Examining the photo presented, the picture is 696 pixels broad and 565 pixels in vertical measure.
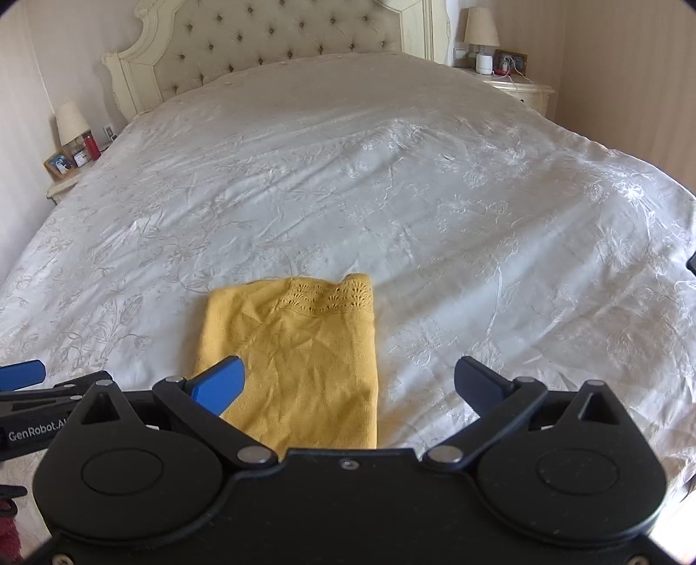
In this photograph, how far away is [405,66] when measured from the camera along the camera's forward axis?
3.883 ft

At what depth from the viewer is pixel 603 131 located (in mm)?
1397

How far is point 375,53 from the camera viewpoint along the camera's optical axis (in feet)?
4.346

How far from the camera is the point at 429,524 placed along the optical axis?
0.128 feet

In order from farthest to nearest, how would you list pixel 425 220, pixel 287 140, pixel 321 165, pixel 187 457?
pixel 287 140, pixel 321 165, pixel 425 220, pixel 187 457

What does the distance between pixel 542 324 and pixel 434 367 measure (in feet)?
0.506

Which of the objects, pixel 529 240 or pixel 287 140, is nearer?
pixel 529 240

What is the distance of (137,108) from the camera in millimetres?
1336

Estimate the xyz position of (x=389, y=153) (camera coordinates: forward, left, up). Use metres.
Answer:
(0.720, -0.090, 0.307)

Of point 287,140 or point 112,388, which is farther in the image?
point 287,140

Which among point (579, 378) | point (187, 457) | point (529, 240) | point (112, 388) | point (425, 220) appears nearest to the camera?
point (187, 457)

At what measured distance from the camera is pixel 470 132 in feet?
2.508

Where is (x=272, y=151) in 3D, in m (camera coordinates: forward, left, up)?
(0.809, 0.212, 0.359)

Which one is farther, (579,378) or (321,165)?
(321,165)

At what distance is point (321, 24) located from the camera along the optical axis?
4.108ft

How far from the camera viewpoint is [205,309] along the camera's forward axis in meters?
0.418

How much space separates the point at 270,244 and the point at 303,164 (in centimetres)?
29.7

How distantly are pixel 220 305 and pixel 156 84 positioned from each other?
1.654 meters

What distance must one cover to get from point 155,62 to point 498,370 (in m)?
1.956

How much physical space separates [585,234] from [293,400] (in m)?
0.467

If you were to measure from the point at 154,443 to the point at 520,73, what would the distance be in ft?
7.022

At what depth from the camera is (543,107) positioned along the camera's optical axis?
1.439 meters

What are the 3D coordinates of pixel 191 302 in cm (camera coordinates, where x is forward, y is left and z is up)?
(46.4, 25.0, -2.9)
